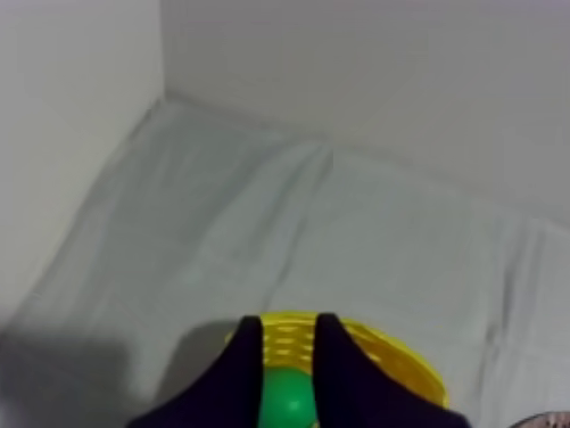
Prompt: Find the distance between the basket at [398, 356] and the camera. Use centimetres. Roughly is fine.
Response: I'd estimate 36 cm.

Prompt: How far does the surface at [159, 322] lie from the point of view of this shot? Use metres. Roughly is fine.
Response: About 0.44 m.

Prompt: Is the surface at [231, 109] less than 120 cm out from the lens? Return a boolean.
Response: True

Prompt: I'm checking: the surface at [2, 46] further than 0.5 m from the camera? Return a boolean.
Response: False

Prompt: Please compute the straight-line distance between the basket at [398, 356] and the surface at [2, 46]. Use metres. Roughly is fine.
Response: roughly 0.44 m

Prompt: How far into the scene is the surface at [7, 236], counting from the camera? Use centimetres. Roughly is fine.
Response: Maybe 39 cm.

